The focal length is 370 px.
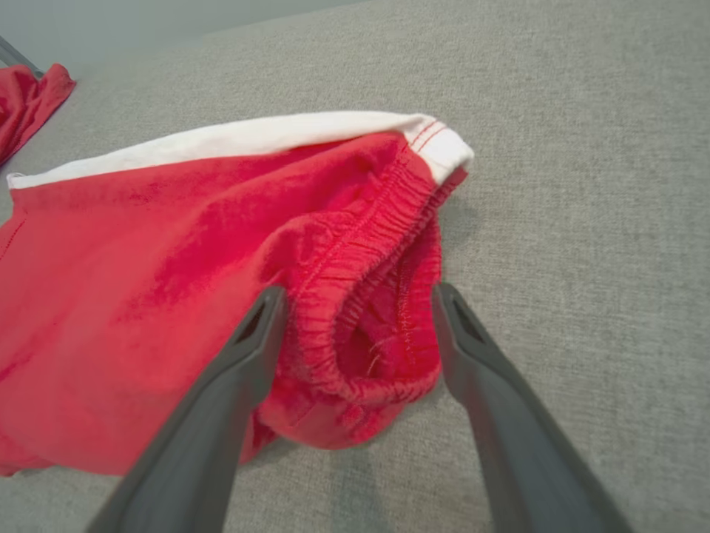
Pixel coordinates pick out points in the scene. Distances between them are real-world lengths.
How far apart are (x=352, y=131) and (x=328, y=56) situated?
13.8cm

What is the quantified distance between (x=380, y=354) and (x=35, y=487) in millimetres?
192

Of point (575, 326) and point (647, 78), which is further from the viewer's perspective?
point (647, 78)

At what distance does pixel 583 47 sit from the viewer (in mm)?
181

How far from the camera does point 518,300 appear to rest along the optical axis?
13.6 cm

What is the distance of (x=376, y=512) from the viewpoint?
12.2cm

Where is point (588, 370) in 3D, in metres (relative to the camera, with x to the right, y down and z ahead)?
(0.077, 0.034, 0.121)

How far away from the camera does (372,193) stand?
132 millimetres

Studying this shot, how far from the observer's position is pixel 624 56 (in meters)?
0.171

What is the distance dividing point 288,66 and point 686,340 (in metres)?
0.261

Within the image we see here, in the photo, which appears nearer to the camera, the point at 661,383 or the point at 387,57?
the point at 661,383

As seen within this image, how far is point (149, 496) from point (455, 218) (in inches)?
5.46

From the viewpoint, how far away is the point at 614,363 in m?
0.119

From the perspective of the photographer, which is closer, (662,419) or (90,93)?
(662,419)

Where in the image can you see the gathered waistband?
(374,244)

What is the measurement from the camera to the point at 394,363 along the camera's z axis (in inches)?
5.02

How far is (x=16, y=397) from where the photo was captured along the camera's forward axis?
15.4cm

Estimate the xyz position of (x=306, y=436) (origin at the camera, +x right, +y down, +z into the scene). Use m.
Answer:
(-0.016, 0.055, 0.117)
